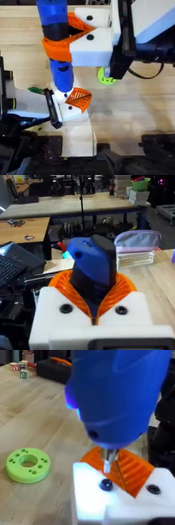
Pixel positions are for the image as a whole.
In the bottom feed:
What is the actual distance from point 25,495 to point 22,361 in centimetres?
76.8

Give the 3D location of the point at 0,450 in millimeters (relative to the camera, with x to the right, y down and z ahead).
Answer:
(-197, 30, 396)

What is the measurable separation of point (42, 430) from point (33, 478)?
0.187m

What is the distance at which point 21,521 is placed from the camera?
278 millimetres

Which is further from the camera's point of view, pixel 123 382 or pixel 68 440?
pixel 68 440

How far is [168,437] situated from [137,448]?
3.13 inches

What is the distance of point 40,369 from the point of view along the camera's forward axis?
0.817m

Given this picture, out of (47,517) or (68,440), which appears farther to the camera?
(68,440)

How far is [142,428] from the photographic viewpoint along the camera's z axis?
102mm

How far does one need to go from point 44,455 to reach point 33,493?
0.288 ft

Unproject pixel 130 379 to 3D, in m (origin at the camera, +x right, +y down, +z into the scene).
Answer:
(0.018, -0.025, 0.082)

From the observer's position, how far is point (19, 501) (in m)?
0.304

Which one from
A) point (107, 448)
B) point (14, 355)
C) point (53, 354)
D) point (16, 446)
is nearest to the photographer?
point (107, 448)

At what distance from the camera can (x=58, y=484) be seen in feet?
1.159

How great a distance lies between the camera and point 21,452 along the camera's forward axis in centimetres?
37.6

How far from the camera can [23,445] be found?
425 millimetres

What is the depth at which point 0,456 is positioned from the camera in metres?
0.382
